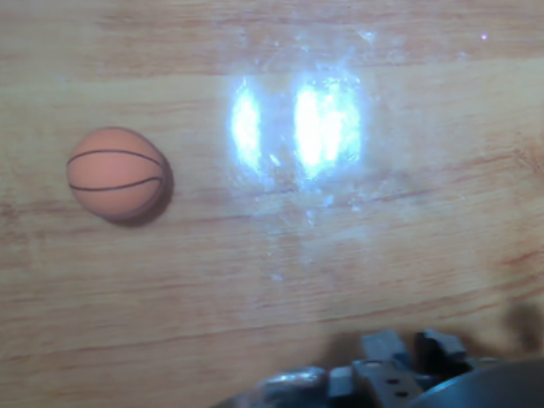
- distance camera to the spot at pixel (364, 283): 16.6 inches
- Euclidean distance the spot at pixel (364, 283) to the spot at pixel (295, 66): 6.3 inches
- the spot at pixel (358, 199) camera depth: 16.7 inches
- measured depth of the spot at pixel (147, 325): 17.1 inches
